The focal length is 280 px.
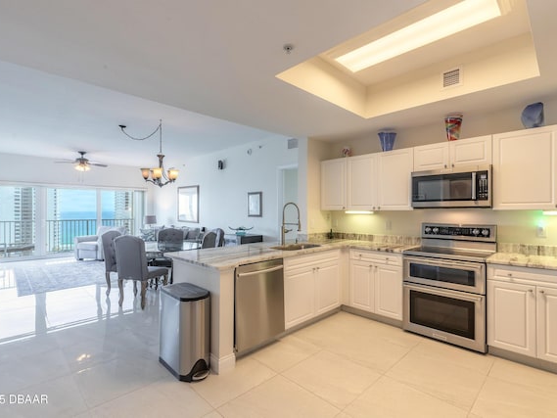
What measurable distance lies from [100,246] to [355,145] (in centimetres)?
689

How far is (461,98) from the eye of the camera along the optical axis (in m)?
2.75

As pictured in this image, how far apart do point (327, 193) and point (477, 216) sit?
1890mm

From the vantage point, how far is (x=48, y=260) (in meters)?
7.73

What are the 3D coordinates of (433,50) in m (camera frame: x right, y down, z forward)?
(1.42, -1.46, 2.59)

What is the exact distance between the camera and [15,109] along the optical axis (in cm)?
423

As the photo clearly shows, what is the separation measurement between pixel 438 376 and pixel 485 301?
0.88 metres

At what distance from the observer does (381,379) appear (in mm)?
2340

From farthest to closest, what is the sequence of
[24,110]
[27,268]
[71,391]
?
[27,268] > [24,110] > [71,391]

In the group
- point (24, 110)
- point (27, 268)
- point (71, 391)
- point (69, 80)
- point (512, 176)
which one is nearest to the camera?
point (71, 391)

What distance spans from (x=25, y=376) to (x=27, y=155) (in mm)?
7521

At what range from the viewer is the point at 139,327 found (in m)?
3.38

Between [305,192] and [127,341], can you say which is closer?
[127,341]

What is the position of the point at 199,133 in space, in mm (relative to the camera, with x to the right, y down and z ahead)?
(-1534, -1463, 5557)

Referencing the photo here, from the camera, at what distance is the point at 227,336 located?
2.51 metres

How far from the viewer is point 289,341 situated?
3.05 meters

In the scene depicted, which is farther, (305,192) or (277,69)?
(305,192)

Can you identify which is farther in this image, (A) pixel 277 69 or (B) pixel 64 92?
(B) pixel 64 92

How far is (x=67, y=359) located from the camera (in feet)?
8.68

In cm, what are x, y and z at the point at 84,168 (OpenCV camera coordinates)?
(-466, -97, 693)

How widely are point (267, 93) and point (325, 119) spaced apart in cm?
99

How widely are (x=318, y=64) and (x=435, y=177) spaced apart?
1.81 m

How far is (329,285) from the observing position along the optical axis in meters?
3.61
